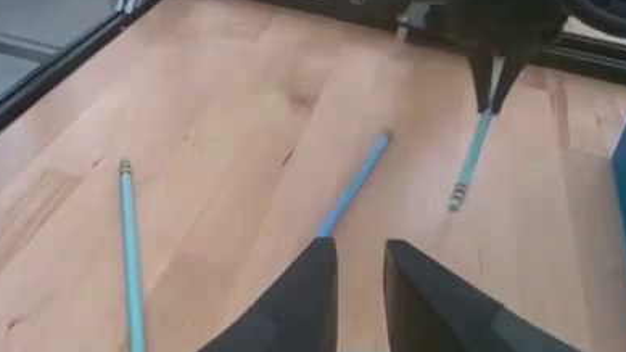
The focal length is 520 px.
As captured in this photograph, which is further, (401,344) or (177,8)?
(177,8)

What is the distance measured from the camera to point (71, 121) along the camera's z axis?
1.464ft

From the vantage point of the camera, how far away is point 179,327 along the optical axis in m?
0.307

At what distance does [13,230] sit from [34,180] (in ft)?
0.168

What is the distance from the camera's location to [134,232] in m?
0.356

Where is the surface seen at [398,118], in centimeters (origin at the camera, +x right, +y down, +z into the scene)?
(8.3, -5.6, 50.9)

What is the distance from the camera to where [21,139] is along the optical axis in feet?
1.383

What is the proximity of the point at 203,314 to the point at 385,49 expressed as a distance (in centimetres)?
40.8

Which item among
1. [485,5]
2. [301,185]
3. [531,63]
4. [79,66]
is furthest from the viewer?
[531,63]

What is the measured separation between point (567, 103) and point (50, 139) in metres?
0.517

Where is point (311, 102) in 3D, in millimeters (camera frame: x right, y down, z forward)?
(-2, -72, 511)

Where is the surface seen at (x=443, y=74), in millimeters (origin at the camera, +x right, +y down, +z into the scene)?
(146, -113, 583)

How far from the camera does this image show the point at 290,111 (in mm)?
495

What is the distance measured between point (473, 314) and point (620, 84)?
0.657 metres

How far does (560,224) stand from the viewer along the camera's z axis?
16.52 inches

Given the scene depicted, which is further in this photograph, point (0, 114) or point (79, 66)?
point (79, 66)

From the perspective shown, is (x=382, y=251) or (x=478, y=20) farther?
(x=382, y=251)

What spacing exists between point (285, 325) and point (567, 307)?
1.138 ft

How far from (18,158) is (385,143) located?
0.304 m

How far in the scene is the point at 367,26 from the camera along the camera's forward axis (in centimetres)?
65.5

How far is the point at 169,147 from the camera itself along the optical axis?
0.435 meters

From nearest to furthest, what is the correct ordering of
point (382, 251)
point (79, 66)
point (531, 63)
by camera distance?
1. point (382, 251)
2. point (79, 66)
3. point (531, 63)

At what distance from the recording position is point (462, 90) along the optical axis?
0.564 metres
